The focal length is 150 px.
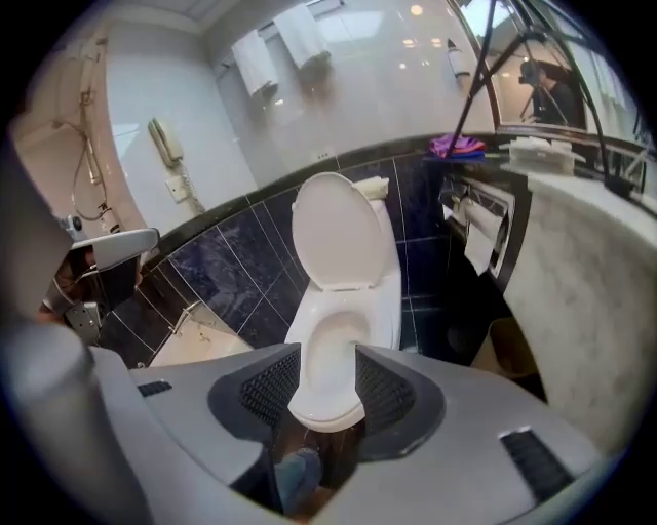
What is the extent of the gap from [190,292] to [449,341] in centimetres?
116.7

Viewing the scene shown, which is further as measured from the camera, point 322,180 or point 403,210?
point 403,210

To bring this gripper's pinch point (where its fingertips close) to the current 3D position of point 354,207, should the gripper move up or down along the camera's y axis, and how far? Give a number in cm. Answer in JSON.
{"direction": "up", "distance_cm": 26.2}

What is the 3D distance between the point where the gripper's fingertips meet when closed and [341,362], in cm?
57.6

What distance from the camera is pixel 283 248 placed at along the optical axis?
94.0 cm

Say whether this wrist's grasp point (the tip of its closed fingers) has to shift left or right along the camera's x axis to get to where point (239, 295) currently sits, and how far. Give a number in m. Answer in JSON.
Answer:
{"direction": "left", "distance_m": 0.388}

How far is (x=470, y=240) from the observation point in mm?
290

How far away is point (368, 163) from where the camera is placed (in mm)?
560

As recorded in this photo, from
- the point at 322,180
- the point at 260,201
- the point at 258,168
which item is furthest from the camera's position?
the point at 260,201

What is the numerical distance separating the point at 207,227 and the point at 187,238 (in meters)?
0.097

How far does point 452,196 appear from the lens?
34.1cm

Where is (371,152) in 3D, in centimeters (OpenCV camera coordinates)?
(17.2, -47.7, 52.9)

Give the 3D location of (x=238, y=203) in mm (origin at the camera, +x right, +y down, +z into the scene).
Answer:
(-429, -314, 643)

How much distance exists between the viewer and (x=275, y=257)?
867mm

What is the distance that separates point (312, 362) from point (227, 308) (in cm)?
40.7

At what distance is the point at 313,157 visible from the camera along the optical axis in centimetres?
59.7

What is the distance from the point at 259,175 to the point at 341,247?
0.600 metres

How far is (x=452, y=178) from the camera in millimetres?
322

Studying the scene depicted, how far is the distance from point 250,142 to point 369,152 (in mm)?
579

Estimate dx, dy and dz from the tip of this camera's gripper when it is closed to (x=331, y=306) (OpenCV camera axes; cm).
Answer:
(1.6, 9.2, 49.4)

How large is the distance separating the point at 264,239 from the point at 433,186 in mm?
854

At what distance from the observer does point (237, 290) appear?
620 mm

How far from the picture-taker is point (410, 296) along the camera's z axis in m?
0.930

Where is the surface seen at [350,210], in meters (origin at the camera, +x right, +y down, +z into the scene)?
(0.075, -0.202, 0.508)

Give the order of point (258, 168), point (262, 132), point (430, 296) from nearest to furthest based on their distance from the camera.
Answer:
1. point (262, 132)
2. point (258, 168)
3. point (430, 296)

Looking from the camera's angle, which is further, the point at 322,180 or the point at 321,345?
the point at 321,345

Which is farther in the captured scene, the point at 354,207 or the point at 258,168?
the point at 258,168
